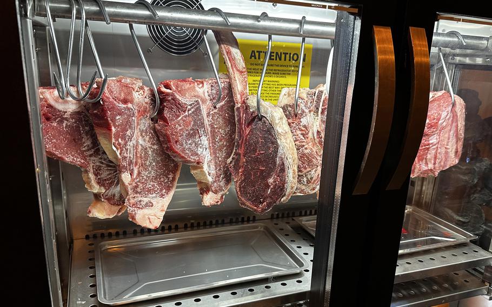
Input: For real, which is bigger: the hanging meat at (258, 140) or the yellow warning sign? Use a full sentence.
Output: Between the hanging meat at (258, 140) and the yellow warning sign, the physically larger object is the hanging meat.
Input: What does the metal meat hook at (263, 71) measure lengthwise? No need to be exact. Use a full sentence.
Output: The physical length of the metal meat hook at (263, 71) comes to roughly 18 centimeters.
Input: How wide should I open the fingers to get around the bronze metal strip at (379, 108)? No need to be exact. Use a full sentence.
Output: From the image, the width of the bronze metal strip at (379, 108) is estimated at 3 centimeters.
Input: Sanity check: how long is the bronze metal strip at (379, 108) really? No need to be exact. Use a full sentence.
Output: Tip to tip, the bronze metal strip at (379, 108) measures about 23 centimeters.
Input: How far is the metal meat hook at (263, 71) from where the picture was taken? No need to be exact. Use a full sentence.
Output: Relative to the camera, the metal meat hook at (263, 71) sits at a depth of 83 centimeters.
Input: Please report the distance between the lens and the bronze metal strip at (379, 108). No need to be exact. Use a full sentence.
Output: In this image, the depth of the bronze metal strip at (379, 108) is roughly 67 centimeters.
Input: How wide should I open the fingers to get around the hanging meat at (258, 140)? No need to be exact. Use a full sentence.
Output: The width of the hanging meat at (258, 140) is 10 centimeters.
